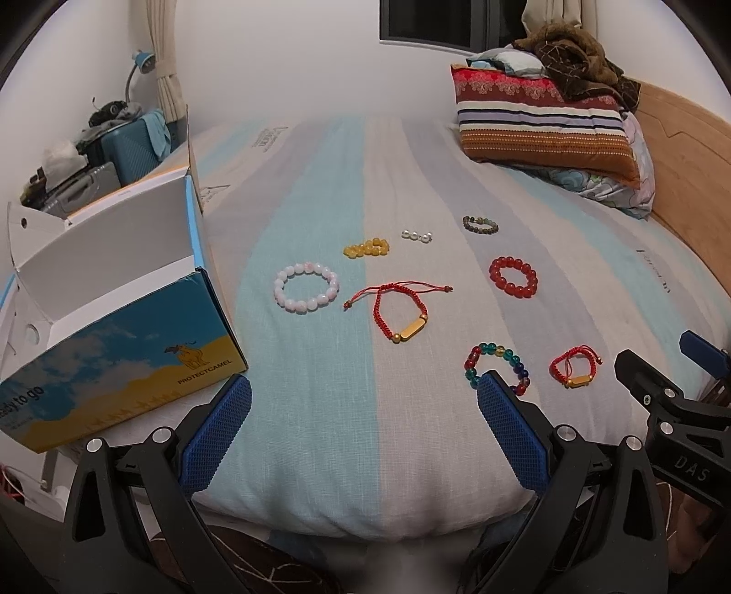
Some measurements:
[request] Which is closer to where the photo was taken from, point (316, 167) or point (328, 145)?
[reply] point (316, 167)
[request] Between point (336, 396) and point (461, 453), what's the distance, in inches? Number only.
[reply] 4.3
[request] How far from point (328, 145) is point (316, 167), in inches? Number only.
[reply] 9.7
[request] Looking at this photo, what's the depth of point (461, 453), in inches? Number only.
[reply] 7.2
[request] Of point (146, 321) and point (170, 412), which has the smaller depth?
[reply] point (146, 321)
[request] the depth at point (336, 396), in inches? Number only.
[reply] 8.6
